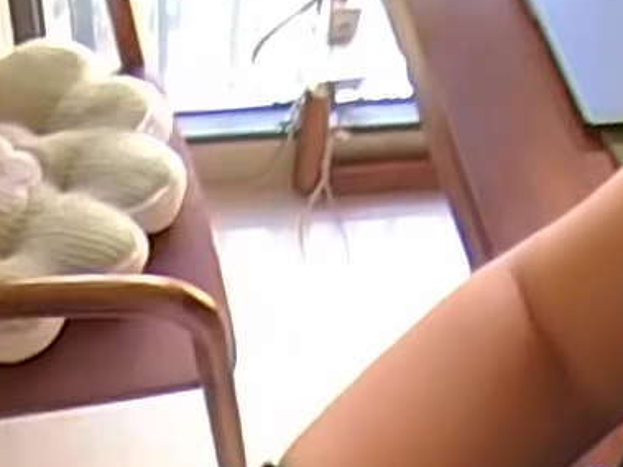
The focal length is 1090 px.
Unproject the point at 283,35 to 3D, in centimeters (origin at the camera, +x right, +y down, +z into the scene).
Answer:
(-3.9, -27.6, 152.3)

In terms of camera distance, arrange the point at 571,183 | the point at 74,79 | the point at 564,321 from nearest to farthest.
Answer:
the point at 564,321 < the point at 571,183 < the point at 74,79

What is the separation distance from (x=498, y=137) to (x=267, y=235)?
909 millimetres

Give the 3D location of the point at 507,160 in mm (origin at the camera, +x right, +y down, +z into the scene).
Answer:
(164, -62, 936)

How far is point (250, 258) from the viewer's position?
1847 millimetres

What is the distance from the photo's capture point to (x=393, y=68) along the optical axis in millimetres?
1710

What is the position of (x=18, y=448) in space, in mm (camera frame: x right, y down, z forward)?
(-367, 270, 1349)

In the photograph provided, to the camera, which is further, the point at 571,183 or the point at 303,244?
the point at 303,244

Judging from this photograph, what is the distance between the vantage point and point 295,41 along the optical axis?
1.51m

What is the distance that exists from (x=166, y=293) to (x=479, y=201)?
0.28 metres

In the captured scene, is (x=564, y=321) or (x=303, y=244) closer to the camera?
(x=564, y=321)

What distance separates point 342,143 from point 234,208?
212mm

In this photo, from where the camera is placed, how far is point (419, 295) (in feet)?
6.67

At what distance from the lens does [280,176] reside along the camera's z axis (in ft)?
5.57

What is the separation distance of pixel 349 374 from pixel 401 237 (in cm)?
31.9

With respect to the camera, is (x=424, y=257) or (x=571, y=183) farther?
(x=424, y=257)

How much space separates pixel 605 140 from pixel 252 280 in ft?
3.34

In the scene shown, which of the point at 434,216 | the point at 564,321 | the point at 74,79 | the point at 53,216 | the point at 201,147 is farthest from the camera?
the point at 434,216

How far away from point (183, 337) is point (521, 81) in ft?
1.35

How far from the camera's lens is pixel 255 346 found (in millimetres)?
1989

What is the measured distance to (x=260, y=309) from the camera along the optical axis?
1934 mm

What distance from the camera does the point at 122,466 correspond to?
1403 mm

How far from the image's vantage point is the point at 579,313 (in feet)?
1.25
